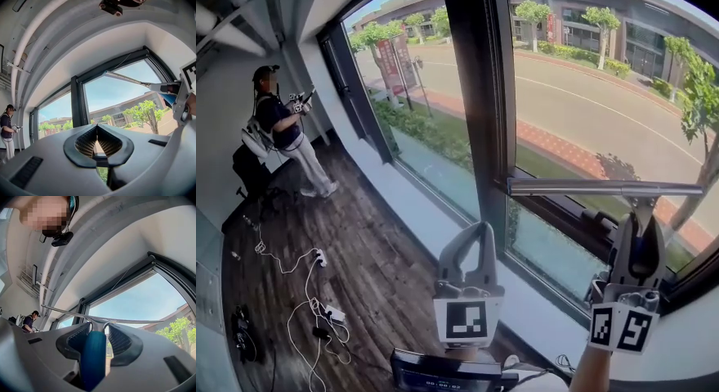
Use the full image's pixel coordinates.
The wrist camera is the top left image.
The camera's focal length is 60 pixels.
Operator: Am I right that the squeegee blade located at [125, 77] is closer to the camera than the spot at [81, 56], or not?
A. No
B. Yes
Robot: B.
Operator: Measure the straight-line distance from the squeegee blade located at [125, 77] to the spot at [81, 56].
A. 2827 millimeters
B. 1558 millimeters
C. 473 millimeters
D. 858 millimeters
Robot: C.
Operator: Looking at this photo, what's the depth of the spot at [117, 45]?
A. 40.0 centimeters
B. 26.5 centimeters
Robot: A.
